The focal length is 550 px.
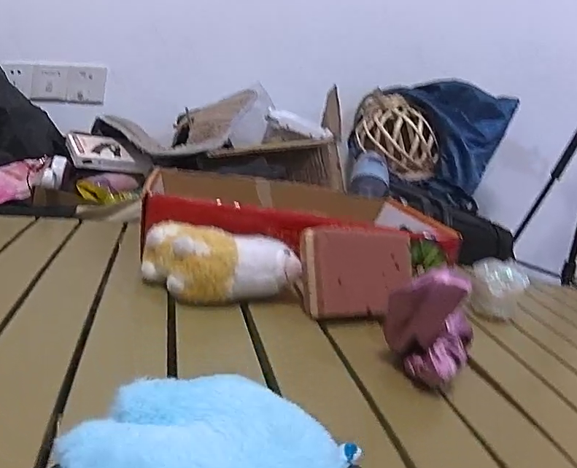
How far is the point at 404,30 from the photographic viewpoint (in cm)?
130.1

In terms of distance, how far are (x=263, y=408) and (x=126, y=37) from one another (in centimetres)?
120.4

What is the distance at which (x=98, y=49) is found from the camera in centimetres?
116.7

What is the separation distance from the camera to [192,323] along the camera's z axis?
1.291 feet

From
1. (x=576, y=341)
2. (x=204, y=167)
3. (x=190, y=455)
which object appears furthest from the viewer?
(x=204, y=167)

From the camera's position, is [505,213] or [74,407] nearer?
[74,407]

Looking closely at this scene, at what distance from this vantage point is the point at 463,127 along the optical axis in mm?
1173

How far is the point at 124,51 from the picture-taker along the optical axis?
1.181 metres

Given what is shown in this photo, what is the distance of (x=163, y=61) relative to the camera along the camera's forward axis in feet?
3.956

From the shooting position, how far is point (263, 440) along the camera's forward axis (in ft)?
0.441

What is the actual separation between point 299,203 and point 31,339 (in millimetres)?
490

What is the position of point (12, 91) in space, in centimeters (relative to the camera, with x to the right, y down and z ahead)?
(-58.2, -33.7, 105.9)

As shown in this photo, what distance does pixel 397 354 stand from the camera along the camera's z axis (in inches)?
14.63

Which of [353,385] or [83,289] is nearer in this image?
[353,385]

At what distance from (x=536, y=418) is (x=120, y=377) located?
0.278 meters

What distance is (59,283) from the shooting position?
432 millimetres

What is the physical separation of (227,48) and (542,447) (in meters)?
1.131

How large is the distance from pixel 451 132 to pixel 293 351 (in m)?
0.911

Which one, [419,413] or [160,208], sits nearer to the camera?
[419,413]

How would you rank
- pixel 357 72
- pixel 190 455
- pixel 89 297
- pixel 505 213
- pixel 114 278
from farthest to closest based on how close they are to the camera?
pixel 505 213 > pixel 357 72 > pixel 114 278 > pixel 89 297 > pixel 190 455

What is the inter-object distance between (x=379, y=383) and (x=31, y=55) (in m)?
1.146

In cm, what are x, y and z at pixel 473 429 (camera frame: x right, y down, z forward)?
(11.8, 11.5, 30.8)

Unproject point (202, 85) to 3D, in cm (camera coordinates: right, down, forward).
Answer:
(-19.1, -35.3, 123.8)
